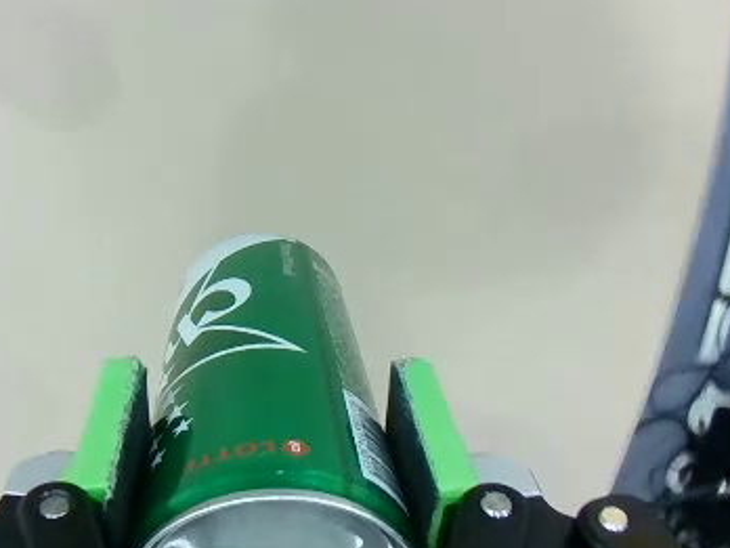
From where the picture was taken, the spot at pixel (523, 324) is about 42.3 cm away.
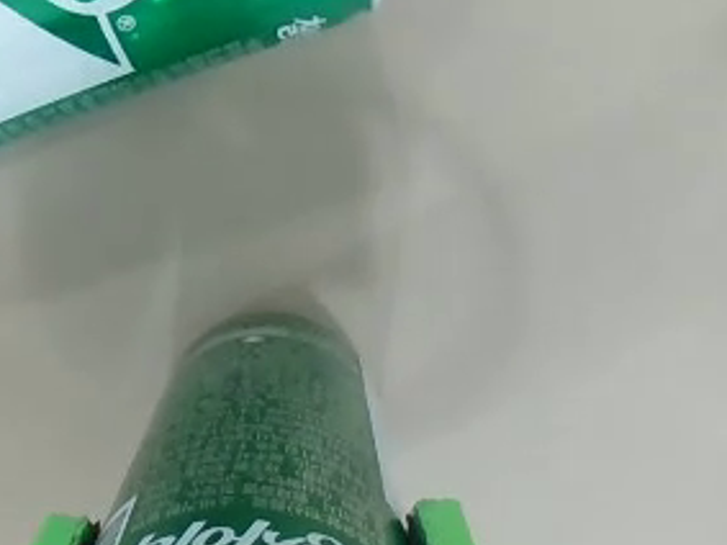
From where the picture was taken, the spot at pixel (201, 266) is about 21.7 cm away.
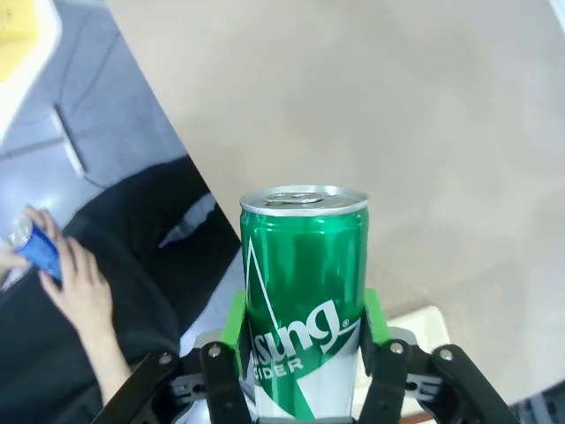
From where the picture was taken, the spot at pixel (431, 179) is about 39.3 cm away.
